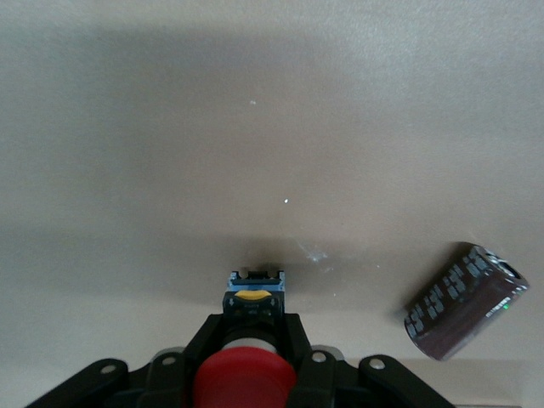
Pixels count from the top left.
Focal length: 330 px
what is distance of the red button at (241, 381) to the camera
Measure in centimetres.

Roughly 10.7 centimetres

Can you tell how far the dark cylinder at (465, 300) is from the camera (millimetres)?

Roughly 166 millimetres

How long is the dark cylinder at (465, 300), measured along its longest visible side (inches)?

Roughly 2.6 inches

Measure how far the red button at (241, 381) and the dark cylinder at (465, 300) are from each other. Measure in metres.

Roughly 0.123 metres

